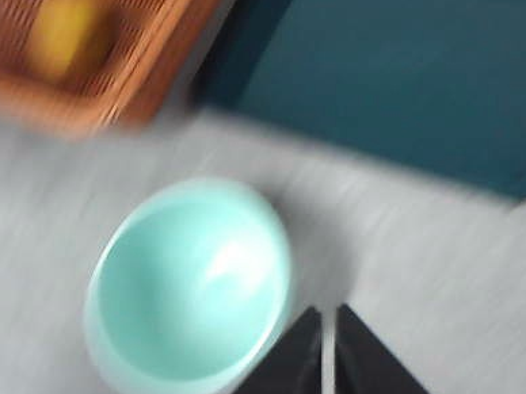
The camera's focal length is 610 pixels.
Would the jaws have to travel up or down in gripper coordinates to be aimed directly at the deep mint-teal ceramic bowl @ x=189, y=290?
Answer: down
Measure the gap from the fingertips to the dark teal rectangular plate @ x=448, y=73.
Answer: roughly 0.312m
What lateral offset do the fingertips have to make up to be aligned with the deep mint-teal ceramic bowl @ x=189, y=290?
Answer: left by 0.090m
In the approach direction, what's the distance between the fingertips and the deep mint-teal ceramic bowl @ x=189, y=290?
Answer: roughly 0.243m
